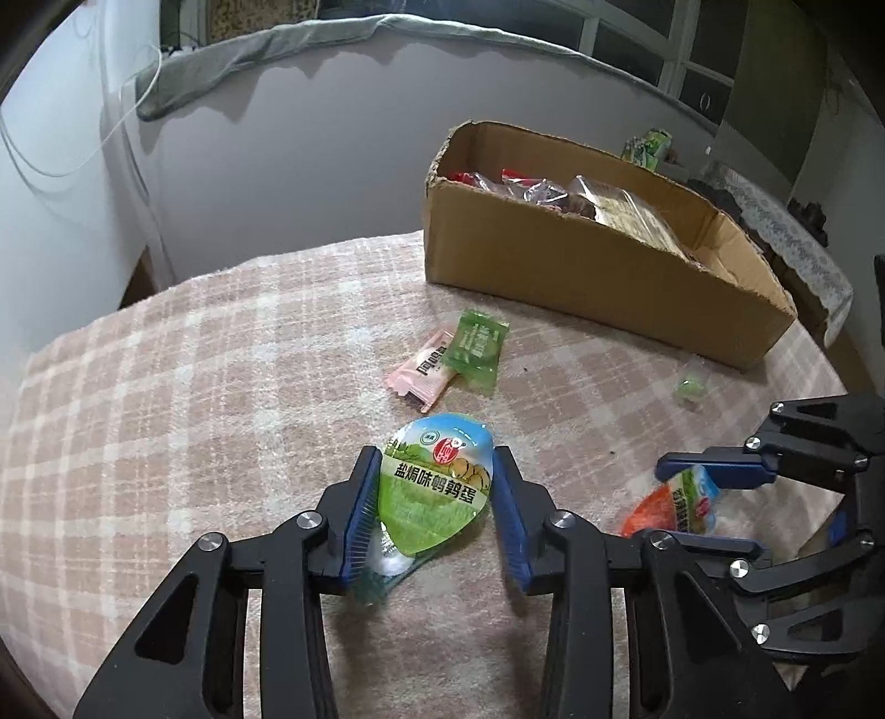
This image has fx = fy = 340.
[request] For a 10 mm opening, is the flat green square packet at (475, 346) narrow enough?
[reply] No
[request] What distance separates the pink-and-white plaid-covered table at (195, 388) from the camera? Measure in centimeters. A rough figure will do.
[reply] 14 cm
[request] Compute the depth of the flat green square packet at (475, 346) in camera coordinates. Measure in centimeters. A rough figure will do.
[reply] 16 cm
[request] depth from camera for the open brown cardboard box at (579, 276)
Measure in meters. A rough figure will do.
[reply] 0.16 m
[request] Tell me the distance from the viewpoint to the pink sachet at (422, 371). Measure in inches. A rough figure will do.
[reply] 6 in
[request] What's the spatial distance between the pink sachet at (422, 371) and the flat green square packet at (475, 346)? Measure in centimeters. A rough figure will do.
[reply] 3 cm
